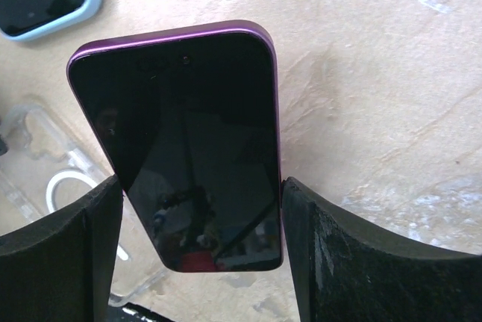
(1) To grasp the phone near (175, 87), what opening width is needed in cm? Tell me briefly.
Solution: roughly 6.8 cm
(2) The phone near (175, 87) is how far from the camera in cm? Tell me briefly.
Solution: The depth is 10.8 cm.
